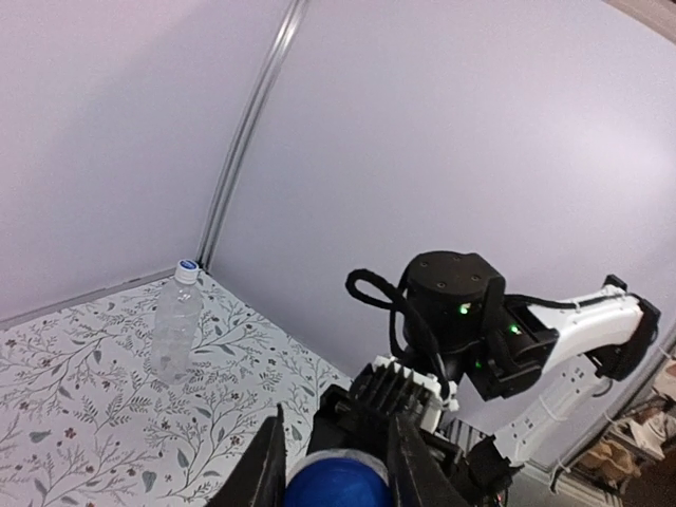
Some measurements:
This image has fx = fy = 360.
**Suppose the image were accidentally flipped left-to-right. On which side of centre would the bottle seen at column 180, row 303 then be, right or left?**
Right

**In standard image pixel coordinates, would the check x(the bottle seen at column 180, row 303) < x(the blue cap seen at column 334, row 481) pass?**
Yes

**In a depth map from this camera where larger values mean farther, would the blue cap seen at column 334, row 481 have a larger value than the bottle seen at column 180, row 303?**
No

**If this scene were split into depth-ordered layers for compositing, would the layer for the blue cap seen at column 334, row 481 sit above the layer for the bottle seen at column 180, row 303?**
Yes

